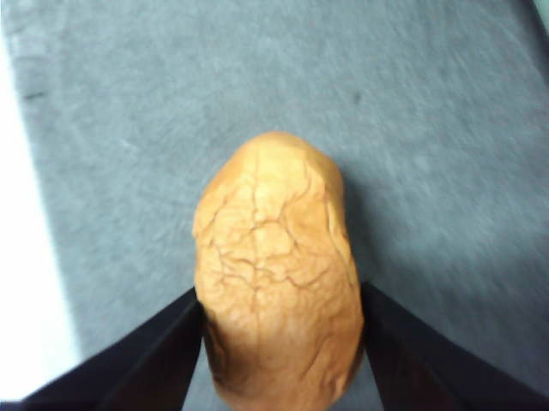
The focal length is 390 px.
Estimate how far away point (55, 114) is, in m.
0.18
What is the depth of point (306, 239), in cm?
10.4
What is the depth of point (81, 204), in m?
0.17
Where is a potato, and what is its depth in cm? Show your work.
Location: (277, 282)
Endpoints: (195, 287), (353, 262)
Size in pixels = √((353 − 195)² + (287 − 262)²) = 160 px
Physical size ≈ 4.5 cm
Distance from the camera = focal length × physical size ÷ size in pixels = 390 × 4.5 ÷ 160 = 11.0 cm
